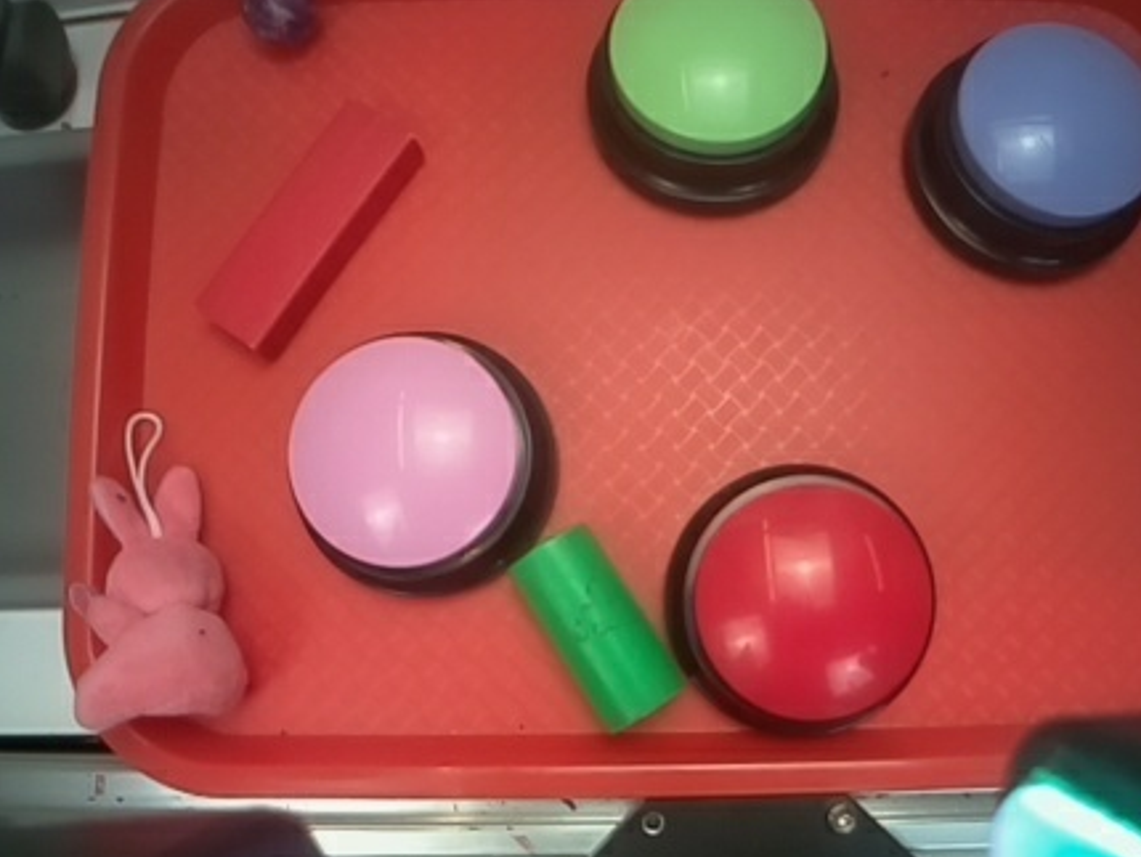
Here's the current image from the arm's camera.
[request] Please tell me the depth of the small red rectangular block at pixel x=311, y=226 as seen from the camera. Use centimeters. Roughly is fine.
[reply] About 29 cm.
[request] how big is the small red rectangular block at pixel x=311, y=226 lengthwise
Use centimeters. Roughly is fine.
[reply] About 9 cm.
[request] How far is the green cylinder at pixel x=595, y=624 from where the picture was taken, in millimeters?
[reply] About 263 mm.
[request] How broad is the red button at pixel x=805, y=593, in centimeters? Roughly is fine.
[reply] About 8 cm.
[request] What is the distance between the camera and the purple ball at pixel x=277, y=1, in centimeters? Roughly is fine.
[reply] About 29 cm.
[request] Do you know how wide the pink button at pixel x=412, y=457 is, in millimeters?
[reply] About 74 mm.
